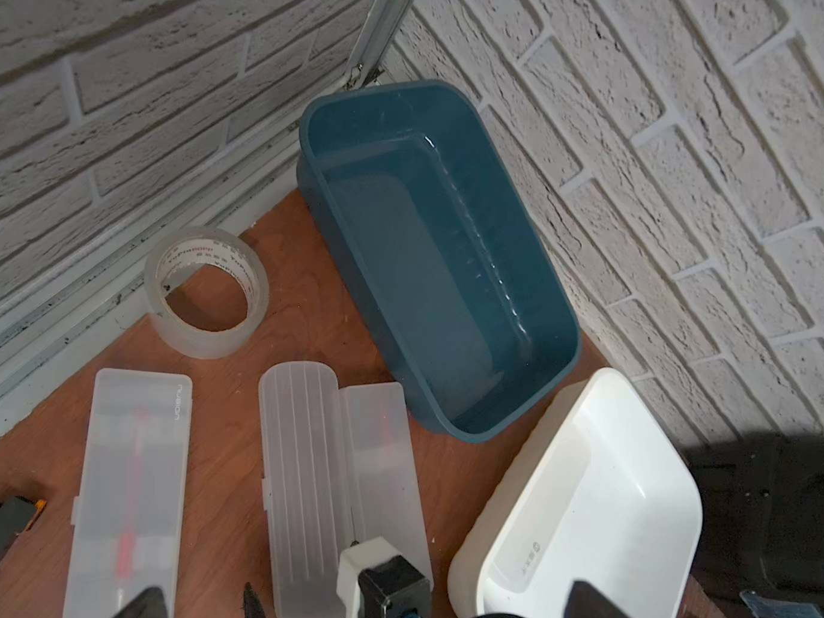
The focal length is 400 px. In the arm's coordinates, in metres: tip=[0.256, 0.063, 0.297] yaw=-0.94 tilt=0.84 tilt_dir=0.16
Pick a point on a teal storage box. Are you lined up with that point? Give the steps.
Teal storage box: at (427, 257)
Going straight down, the gripper lands at: (216, 513)
Offset right in the image ≈ 0.221 m
Offset up in the image ≈ 0.275 m
Image right, in the arm's axes = (cos(yaw), sin(yaw)) = (cos(-0.94), sin(-0.94)) = (0.590, -0.808)
Image up, in the arm's axes = (-sin(yaw), cos(yaw)) = (0.808, 0.590)
Move = offset right * image right + offset up * image up = 0.221 * (0.590, -0.808) + 0.275 * (0.808, 0.590) = (0.353, -0.016) m
Goal = tip + move = (0.256, 0.063) + (0.353, -0.016) = (0.609, 0.047) m
Length of the move = sqrt(0.353^2 + (-0.016)^2) = 0.353 m
Lined up (within 0.02 m)? 0.353 >= 0.02, so no
